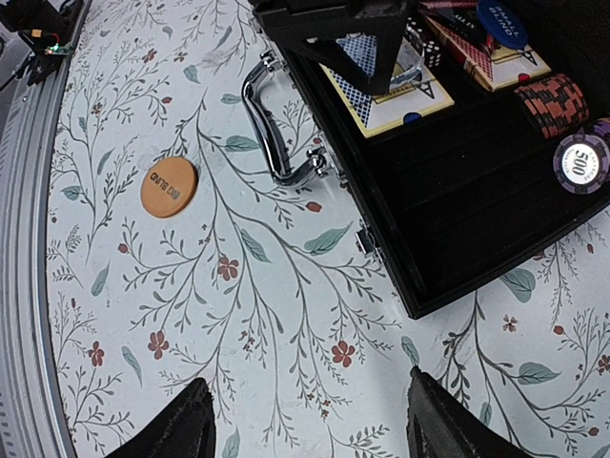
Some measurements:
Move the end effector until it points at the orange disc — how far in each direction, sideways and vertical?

Left by 10 cm and up by 2 cm

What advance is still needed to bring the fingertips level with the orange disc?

15 cm

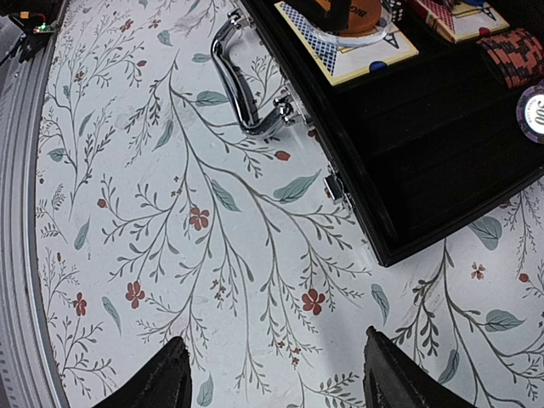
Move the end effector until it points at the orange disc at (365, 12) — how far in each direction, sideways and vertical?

Right by 6 cm and up by 13 cm

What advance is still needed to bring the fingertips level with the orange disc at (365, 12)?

12 cm

